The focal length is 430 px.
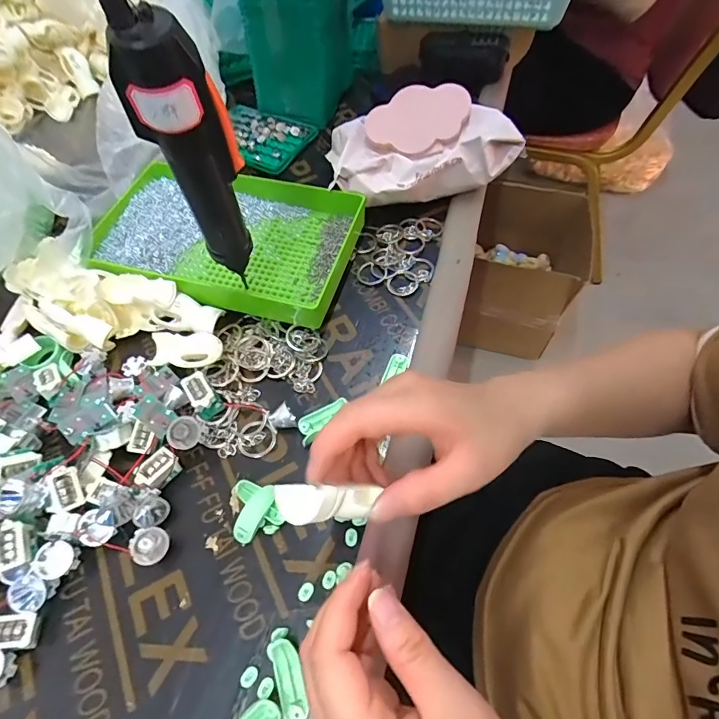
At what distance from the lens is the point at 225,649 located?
0.875 ft

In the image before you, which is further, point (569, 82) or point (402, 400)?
point (569, 82)

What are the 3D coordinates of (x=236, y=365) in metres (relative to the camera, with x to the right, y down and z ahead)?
(-0.104, 0.005, 0.365)

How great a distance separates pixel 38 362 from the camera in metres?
0.38

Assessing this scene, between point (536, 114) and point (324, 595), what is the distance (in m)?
0.93

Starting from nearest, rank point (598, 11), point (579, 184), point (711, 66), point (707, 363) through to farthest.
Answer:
point (707, 363) < point (598, 11) < point (711, 66) < point (579, 184)

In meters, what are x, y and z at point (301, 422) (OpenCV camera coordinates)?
(-0.046, 0.049, 0.336)

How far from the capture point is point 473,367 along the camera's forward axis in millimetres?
1170

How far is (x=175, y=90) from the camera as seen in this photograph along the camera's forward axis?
215 millimetres

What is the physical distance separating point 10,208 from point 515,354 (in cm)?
105.9

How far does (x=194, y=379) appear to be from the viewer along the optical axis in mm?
343

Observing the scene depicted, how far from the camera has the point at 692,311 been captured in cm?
138.0

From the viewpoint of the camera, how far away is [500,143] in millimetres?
407

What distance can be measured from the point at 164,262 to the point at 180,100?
22.3 cm

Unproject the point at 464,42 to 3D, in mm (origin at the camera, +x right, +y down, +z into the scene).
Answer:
(130, -393, 532)

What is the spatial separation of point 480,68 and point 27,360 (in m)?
0.61

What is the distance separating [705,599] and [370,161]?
0.42 metres

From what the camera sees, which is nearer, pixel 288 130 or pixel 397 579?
pixel 397 579

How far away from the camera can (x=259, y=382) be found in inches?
14.23

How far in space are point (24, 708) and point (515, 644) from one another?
31.2cm

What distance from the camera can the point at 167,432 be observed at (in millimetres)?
305

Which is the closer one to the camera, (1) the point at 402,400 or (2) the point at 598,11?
(1) the point at 402,400

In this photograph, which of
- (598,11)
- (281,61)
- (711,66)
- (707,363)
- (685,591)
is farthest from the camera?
(711,66)
